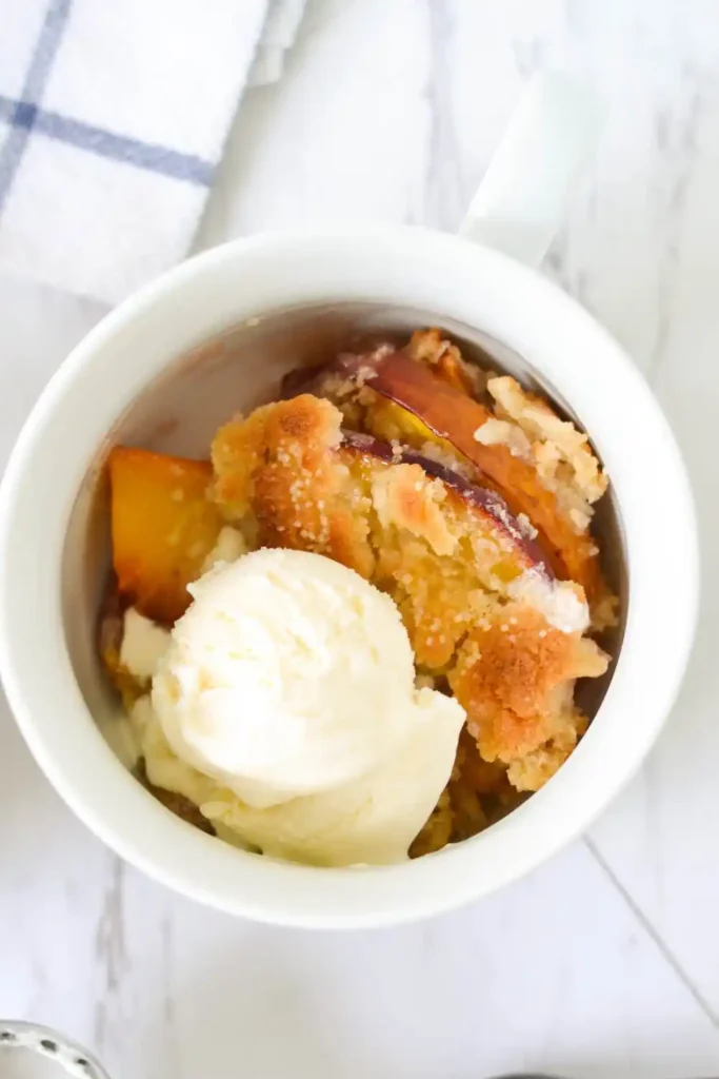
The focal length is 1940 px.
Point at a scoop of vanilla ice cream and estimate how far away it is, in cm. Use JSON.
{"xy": [299, 688], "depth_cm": 27.8}
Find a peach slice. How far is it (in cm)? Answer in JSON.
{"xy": [488, 459], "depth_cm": 28.5}
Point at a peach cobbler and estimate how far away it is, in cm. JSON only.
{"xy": [367, 619], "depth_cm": 28.0}
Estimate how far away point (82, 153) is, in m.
0.312
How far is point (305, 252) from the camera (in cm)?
26.9
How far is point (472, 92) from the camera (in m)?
0.319
